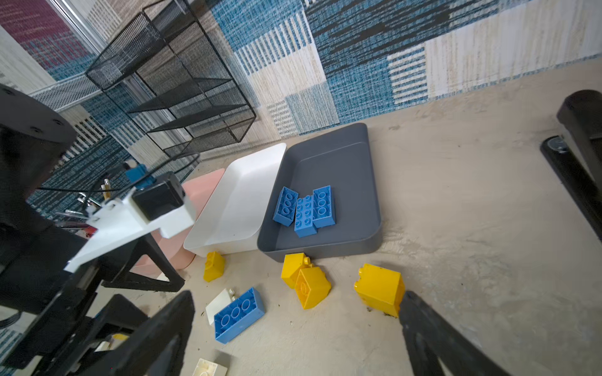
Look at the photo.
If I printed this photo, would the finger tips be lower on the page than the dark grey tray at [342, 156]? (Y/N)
Y
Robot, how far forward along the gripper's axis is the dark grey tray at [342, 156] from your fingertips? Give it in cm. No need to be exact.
36 centimeters
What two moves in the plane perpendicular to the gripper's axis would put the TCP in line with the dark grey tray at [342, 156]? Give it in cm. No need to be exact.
right 10 centimeters / down 6 centimeters
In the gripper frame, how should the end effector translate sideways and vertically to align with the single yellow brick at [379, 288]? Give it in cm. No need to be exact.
right 8 centimeters / down 10 centimeters
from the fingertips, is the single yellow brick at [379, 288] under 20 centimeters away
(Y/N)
Y
